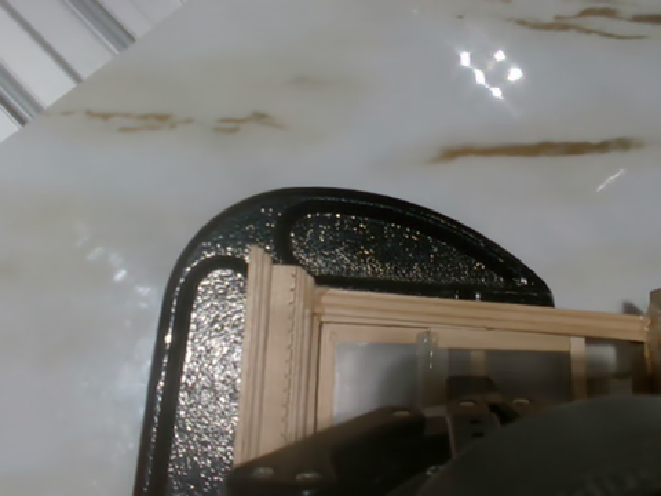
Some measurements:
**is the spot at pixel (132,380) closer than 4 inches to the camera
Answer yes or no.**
no

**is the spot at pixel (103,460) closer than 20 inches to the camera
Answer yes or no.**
yes

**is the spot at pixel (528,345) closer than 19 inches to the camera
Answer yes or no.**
yes

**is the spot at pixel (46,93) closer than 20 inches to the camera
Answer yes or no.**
yes

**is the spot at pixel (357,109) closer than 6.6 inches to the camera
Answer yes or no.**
no

